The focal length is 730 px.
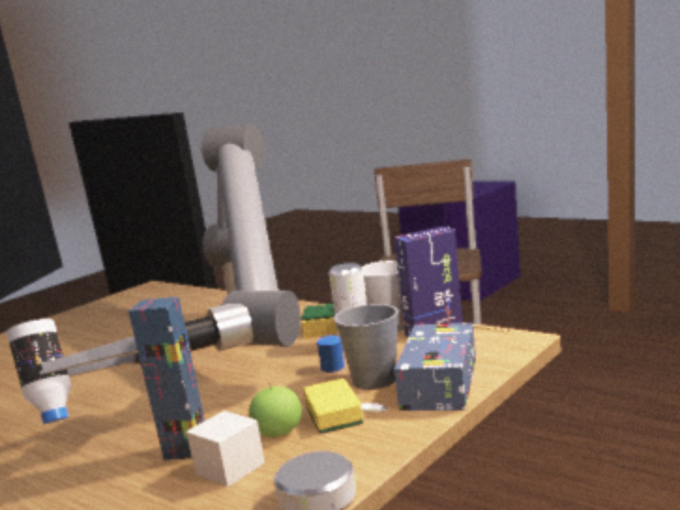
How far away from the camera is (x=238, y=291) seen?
41.82 inches

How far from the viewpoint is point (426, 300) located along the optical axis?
3.844 feet

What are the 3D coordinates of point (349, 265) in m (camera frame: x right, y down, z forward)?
(0.015, 0.017, 1.175)

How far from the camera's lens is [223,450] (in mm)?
814

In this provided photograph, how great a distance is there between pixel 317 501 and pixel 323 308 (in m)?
0.583

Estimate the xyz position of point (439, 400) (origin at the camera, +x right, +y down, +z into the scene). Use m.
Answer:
(0.127, 0.187, 0.927)

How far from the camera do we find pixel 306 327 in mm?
1257

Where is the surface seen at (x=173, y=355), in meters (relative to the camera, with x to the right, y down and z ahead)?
(-0.194, 0.118, 0.866)

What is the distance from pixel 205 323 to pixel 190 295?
641 millimetres

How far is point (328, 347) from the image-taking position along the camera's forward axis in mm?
1090

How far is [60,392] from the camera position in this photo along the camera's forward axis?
3.002 ft

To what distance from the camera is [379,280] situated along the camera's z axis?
1.201m

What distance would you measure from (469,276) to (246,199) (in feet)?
5.853

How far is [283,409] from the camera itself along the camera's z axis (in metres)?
0.896

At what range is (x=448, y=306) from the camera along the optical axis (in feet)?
3.908
